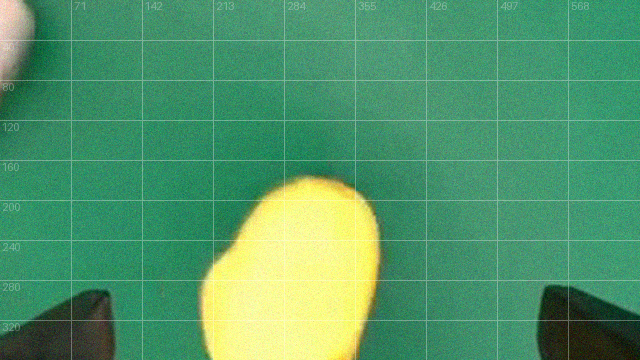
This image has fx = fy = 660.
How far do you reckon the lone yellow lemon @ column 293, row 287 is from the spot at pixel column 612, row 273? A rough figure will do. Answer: approximately 121 mm
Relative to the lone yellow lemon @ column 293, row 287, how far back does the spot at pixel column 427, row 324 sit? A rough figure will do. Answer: approximately 45 mm
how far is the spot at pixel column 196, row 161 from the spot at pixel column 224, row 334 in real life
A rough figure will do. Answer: approximately 61 mm
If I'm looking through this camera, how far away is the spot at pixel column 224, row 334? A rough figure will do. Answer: approximately 198 mm
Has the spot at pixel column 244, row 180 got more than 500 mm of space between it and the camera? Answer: no
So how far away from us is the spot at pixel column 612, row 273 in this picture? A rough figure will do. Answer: approximately 241 mm
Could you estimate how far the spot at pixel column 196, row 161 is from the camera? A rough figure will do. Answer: approximately 224 mm
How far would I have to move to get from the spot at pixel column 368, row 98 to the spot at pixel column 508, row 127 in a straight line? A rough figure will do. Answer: approximately 49 mm
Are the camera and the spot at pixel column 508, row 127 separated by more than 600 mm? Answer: no
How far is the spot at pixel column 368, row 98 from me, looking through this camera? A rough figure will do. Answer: approximately 226 mm
